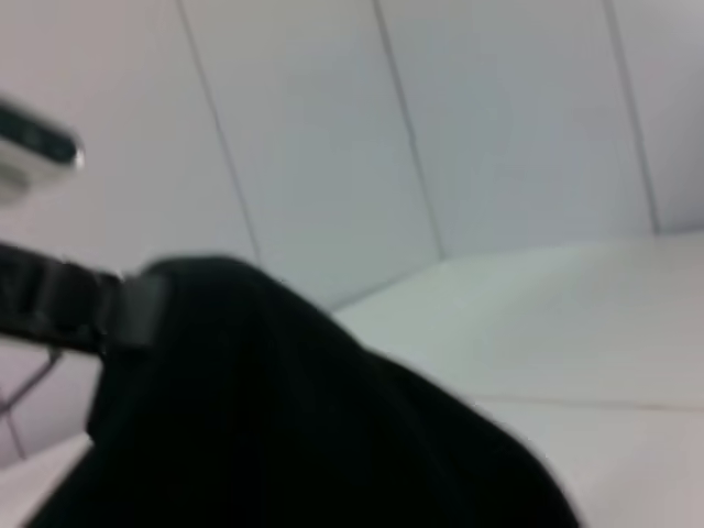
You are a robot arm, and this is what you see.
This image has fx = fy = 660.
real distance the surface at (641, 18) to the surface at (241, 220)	633 mm
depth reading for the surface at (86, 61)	867 mm
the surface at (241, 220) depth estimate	996 mm
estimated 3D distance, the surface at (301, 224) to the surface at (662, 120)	551 mm
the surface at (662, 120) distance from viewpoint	951 mm
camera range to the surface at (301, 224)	1065 mm
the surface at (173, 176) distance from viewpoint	930 mm
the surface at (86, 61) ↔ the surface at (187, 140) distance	161 mm
